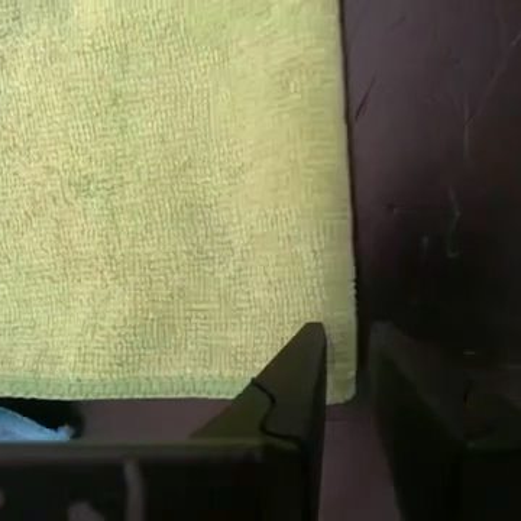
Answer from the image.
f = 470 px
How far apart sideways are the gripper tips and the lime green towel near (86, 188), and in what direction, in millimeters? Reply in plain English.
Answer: The horizontal offset in the image from the tool tip to the lime green towel near (86, 188) is 70mm to the left.
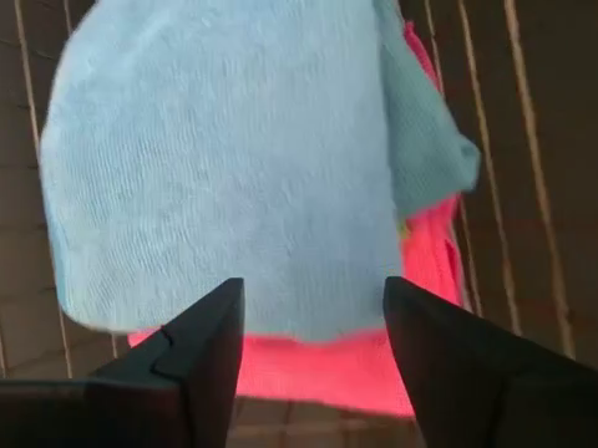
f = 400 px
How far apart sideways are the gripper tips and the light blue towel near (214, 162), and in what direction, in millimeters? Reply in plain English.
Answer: The horizontal offset in the image from the tool tip to the light blue towel near (214, 162) is 33mm to the left.
